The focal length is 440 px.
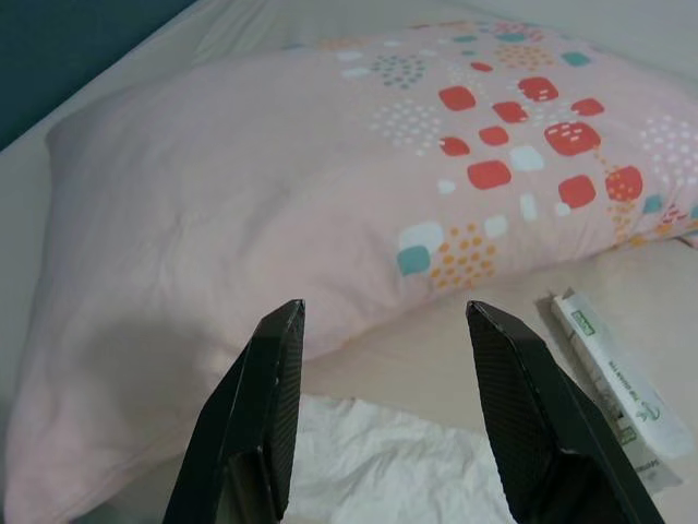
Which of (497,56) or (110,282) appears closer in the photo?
(110,282)

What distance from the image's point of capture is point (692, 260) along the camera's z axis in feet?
1.355

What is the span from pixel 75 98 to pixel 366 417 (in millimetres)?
505

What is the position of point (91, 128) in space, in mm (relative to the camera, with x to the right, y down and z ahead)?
(-193, -96, 327)

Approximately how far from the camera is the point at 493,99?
323 mm

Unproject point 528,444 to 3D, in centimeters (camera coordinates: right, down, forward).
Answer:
(3.1, 3.3, 7.6)

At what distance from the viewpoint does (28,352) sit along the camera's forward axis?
0.236 metres

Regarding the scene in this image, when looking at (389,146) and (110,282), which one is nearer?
(110,282)

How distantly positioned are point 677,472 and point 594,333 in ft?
0.330

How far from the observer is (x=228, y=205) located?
0.901 feet

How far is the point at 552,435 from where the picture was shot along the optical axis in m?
0.069

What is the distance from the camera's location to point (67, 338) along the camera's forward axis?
23.7 centimetres

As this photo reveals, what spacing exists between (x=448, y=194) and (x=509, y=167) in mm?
50

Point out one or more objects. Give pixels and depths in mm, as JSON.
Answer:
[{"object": "packet", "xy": [611, 377], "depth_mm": 320}, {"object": "tissue", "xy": [370, 463], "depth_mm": 302}]

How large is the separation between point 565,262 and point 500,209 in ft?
0.213

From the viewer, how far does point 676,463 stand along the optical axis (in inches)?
11.51

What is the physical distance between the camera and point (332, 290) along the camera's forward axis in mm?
261

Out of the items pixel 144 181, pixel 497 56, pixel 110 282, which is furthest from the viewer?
pixel 497 56
